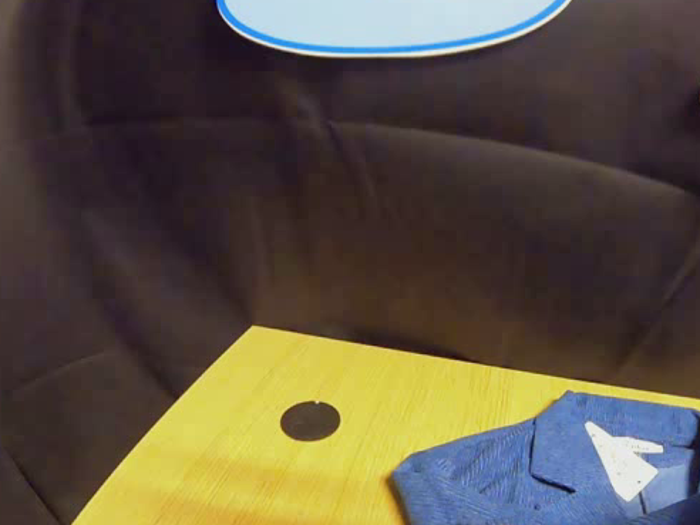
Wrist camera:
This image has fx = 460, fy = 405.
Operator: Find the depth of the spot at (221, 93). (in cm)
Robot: Approximately 38.3 centimetres
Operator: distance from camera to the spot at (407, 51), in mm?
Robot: Approximately 308 millimetres
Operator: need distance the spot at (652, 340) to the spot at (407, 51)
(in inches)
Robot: Approximately 14.7 inches
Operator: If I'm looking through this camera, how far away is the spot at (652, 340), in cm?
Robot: Approximately 36.6 centimetres
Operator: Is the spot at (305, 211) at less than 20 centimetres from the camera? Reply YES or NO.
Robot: NO
